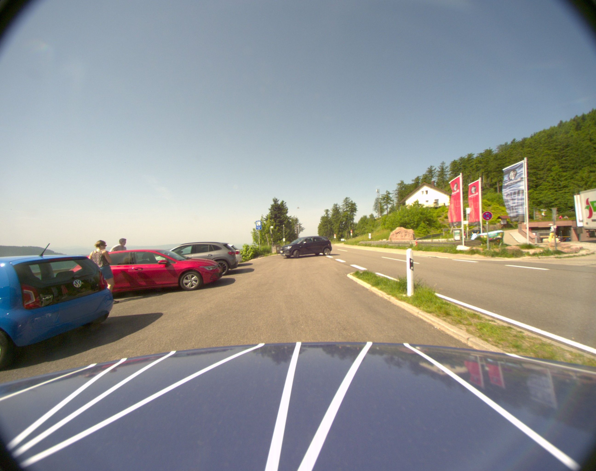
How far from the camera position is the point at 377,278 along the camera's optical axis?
26.1ft

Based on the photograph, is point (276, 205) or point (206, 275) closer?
point (206, 275)

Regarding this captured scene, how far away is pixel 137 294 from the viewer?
20.5 feet

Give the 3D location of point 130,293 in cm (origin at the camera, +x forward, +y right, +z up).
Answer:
(617, -497, -163)

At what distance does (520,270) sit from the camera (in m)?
9.39

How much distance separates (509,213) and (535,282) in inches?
453

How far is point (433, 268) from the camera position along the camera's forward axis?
10.4 meters

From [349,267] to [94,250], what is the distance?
9773 mm

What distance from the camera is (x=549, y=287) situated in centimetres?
623

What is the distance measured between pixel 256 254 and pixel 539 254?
19.4m

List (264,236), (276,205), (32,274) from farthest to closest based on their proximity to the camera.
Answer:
(276,205), (264,236), (32,274)

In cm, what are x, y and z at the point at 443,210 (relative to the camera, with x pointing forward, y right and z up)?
(4882, 3367, 633)

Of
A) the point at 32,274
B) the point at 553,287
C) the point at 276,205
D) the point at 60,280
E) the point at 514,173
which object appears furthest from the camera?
the point at 276,205

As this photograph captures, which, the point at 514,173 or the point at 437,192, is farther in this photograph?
the point at 437,192

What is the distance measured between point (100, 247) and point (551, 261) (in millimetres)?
19749

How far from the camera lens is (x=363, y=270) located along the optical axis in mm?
9884

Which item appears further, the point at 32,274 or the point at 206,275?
the point at 206,275

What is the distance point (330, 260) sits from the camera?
14353 mm

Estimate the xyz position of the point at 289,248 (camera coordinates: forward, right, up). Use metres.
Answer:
(15.34, -0.72, -0.81)

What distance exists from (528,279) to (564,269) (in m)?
3.89

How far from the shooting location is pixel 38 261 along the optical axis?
11.0 ft

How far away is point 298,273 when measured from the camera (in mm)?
9630

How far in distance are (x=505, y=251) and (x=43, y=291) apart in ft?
62.0
